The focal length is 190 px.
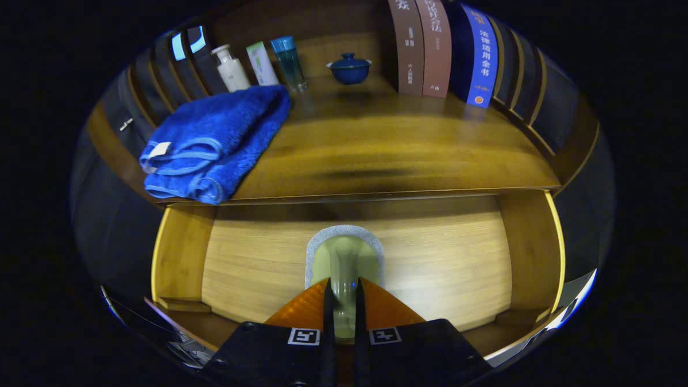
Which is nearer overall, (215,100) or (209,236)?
(215,100)

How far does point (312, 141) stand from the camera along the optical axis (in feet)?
0.60

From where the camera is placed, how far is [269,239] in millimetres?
249

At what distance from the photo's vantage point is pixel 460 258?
195 mm

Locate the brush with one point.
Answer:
(344, 264)

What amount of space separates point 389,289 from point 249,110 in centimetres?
27.2

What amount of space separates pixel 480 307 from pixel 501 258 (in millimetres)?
84

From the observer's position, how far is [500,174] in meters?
0.13

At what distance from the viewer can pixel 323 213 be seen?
26.2 cm

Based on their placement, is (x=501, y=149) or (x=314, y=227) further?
(x=314, y=227)

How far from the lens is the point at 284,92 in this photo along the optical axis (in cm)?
20.0

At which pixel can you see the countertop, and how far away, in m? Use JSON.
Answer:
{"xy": [387, 143], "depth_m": 0.166}

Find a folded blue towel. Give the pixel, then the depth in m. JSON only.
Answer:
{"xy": [214, 140], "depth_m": 0.125}

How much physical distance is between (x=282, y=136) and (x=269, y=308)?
0.821ft

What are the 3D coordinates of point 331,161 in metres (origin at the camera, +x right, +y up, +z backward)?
(-0.011, 0.032, -0.162)

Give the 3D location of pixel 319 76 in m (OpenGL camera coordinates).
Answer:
(-0.052, 0.289, -0.325)

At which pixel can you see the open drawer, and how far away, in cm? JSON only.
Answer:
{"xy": [248, 264], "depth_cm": 23.0}

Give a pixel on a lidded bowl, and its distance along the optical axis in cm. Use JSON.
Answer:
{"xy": [350, 69], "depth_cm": 22.5}

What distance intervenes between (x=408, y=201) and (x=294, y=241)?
17.0 centimetres

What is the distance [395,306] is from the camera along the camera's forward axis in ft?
0.26

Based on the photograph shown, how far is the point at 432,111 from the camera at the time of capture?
196mm

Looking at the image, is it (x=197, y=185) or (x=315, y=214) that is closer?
(x=197, y=185)
